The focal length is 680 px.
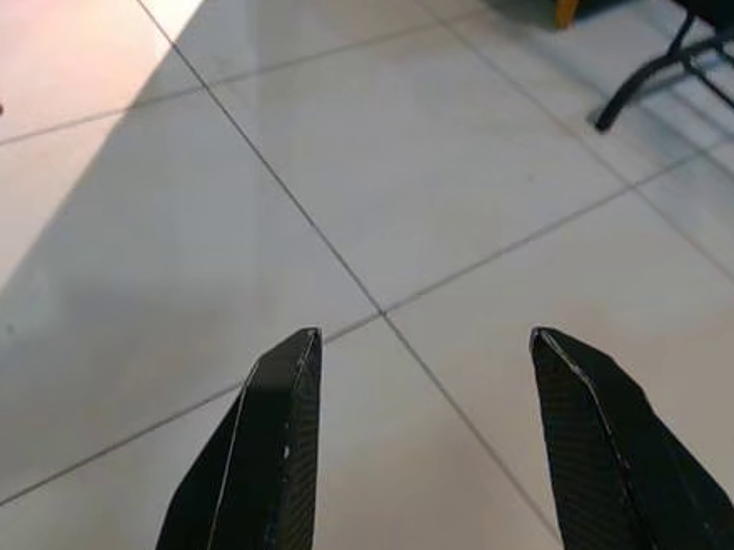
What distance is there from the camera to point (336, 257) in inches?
38.75

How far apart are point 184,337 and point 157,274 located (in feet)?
0.360

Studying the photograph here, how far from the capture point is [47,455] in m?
0.780

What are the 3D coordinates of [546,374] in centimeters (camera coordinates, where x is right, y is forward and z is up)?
(2.7, 10.2, -1.5)

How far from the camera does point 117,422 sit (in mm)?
811

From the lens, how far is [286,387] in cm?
8.8

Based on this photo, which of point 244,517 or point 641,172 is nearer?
point 244,517

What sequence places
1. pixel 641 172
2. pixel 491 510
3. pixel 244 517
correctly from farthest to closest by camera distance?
pixel 641 172, pixel 491 510, pixel 244 517

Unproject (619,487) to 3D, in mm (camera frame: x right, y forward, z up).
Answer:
(28, 74, -23)

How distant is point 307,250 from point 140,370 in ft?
0.940

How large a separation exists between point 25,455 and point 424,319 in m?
0.522

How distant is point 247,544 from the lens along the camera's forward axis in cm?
6.8

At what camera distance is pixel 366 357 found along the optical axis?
89.8 cm

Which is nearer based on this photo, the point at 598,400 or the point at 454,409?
the point at 598,400

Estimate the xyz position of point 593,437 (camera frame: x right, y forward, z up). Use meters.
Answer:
(0.028, 0.083, -0.020)

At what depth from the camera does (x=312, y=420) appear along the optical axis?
3.58 inches

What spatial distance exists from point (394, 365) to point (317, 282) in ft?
0.536

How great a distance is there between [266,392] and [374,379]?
31.64 inches

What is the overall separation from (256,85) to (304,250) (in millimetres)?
374

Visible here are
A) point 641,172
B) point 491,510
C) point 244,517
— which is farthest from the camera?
point 641,172

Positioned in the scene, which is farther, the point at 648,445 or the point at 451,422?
the point at 451,422

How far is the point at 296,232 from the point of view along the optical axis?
3.288 ft

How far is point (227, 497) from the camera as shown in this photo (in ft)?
0.238
